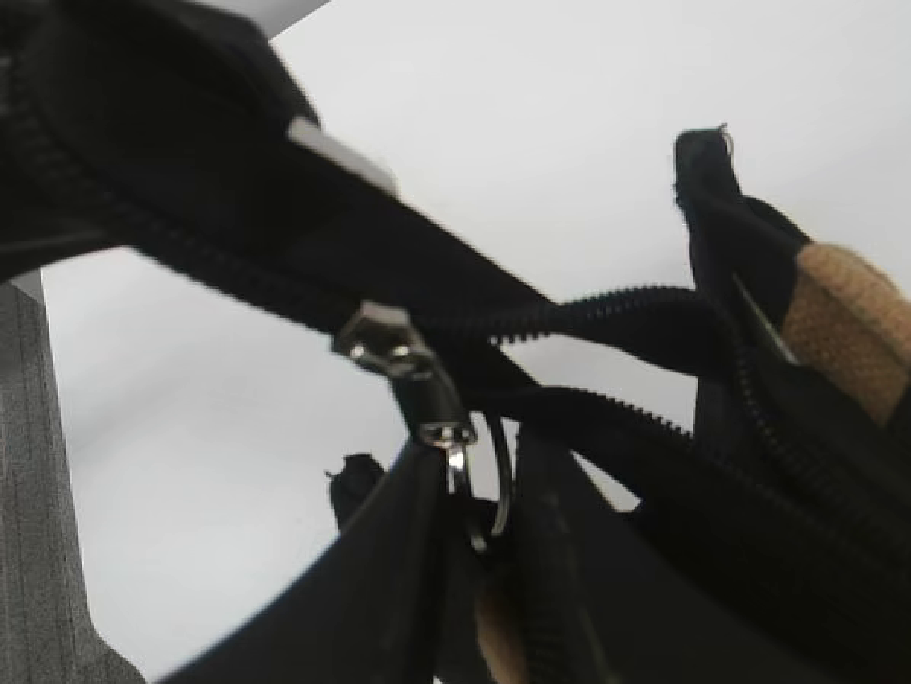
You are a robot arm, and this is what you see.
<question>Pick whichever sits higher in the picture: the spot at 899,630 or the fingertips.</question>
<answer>The fingertips.</answer>
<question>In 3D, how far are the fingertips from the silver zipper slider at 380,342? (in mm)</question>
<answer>34 millimeters.</answer>
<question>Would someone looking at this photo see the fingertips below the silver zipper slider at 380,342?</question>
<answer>Yes.</answer>
